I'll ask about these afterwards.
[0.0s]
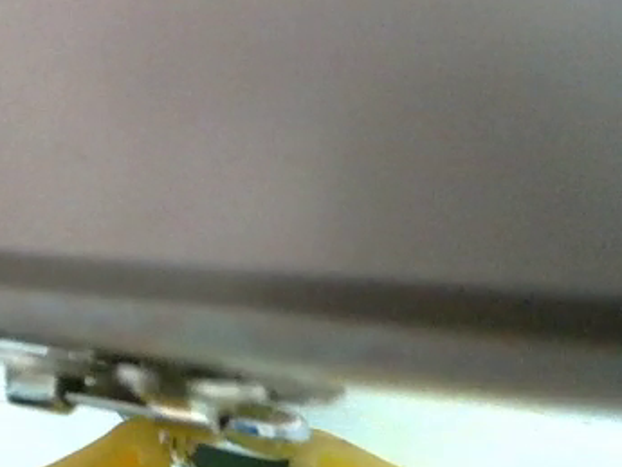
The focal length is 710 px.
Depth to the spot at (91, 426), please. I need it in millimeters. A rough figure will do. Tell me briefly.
Around 120 mm.
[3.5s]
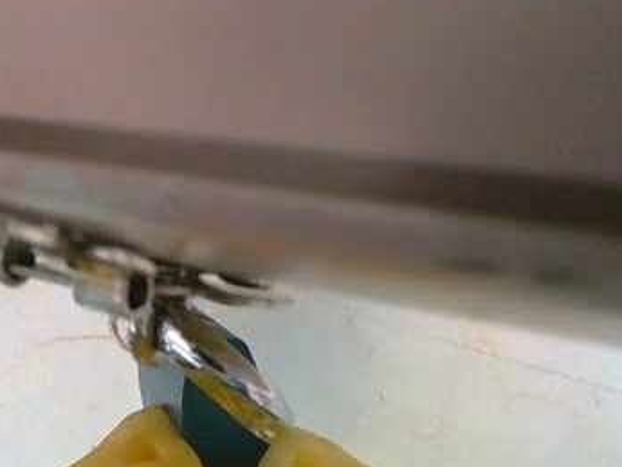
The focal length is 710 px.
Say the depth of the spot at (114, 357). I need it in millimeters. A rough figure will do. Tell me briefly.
Around 126 mm.
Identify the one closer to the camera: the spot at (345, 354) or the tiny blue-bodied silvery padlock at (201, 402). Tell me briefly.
Should be the tiny blue-bodied silvery padlock at (201, 402).
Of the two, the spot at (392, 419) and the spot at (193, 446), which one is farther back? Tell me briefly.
The spot at (392, 419) is the farther one.
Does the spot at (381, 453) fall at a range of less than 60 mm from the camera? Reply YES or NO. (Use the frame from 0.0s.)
NO.
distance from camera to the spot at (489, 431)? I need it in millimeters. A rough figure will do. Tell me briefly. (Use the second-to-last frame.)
104 mm, roughly.
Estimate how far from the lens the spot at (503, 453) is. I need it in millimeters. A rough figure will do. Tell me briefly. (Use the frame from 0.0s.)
Around 103 mm.
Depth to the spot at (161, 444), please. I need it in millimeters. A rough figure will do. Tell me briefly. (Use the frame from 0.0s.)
That's 85 mm.
